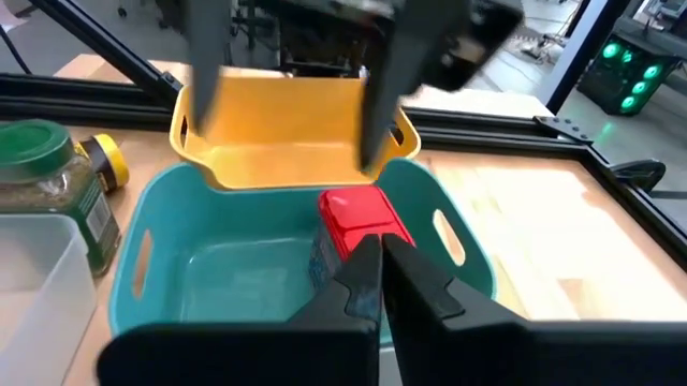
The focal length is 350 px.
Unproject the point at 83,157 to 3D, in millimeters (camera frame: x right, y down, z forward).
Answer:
(-171, -22, 226)

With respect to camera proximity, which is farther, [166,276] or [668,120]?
[668,120]

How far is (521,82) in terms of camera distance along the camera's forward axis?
2.84 metres

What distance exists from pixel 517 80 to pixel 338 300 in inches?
128.73

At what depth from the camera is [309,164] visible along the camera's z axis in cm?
38.9

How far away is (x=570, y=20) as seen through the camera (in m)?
3.60

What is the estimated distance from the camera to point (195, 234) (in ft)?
0.91

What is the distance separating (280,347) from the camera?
34 millimetres

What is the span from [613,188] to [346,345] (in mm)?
512

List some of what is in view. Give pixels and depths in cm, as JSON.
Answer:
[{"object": "teal tray", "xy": [162, 272], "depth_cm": 25.7}]

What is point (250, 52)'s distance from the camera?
90.01 inches

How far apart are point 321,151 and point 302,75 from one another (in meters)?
0.09

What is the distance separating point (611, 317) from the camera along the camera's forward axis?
0.29 meters

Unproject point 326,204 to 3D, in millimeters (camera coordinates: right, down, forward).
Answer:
(-11, 8, 226)

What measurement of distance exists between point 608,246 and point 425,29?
347mm

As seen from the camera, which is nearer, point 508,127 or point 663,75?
point 508,127

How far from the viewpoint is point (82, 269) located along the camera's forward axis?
211mm

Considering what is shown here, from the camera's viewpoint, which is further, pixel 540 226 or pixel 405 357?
pixel 540 226
